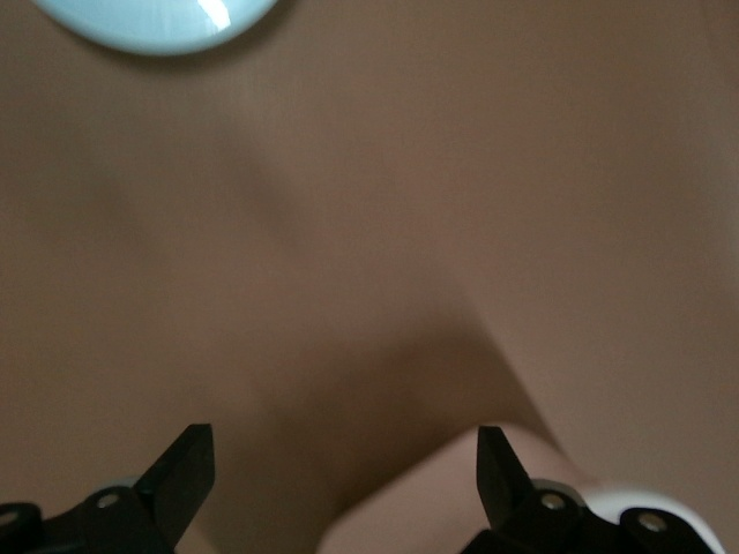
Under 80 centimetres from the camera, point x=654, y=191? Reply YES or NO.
YES

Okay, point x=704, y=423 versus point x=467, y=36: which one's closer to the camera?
point x=467, y=36

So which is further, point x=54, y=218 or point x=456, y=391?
point x=456, y=391

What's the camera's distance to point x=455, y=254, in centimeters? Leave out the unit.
32.5

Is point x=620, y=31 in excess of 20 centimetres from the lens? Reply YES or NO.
YES

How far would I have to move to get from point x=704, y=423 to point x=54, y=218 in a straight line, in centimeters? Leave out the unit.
51.2

